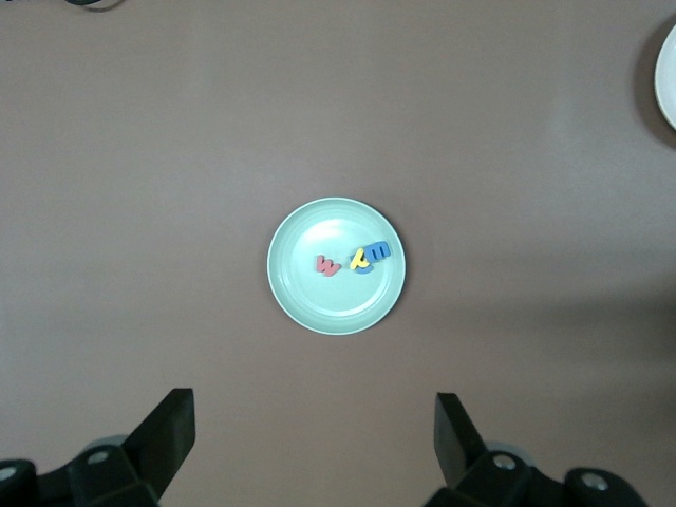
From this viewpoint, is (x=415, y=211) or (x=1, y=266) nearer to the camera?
(x=415, y=211)

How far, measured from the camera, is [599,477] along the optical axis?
3.77 inches

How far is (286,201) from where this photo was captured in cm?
61.4

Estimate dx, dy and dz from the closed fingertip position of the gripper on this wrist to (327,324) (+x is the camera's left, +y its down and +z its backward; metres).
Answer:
(0.009, 0.036, -0.442)

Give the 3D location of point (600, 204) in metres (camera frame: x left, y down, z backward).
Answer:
(-0.361, -0.075, -0.566)

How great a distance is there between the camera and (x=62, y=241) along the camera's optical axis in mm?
661

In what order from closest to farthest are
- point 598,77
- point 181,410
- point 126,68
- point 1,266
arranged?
point 181,410 < point 598,77 < point 126,68 < point 1,266

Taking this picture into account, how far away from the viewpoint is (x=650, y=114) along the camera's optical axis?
54.8 centimetres

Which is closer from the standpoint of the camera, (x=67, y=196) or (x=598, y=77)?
(x=598, y=77)

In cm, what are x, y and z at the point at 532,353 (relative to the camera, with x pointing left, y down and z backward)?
(-28.0, 13.9, -59.6)

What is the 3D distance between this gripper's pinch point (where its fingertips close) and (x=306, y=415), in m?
0.516

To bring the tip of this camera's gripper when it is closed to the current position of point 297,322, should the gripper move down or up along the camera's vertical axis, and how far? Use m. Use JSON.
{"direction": "down", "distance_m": 0.037}

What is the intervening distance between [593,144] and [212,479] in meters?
0.774

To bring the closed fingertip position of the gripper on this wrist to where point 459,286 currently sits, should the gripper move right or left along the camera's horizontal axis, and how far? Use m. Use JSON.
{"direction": "right", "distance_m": 0.184}

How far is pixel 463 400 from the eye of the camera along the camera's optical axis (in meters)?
0.614

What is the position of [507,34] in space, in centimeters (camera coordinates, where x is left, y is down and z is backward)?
(-22.9, -30.8, -55.8)

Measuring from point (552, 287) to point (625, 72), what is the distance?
0.306 meters

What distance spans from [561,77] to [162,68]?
1.896ft

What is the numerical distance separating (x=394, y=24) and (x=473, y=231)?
314mm

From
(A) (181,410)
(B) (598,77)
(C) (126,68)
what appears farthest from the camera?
(C) (126,68)

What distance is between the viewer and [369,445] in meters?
0.637

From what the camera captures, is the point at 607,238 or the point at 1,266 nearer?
the point at 607,238

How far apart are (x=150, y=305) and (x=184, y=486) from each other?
31.0cm

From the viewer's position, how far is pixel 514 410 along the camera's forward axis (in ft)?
1.989

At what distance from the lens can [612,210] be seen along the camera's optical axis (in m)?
0.565

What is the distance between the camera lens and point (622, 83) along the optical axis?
54.8 centimetres

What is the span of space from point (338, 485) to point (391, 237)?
1.328 ft
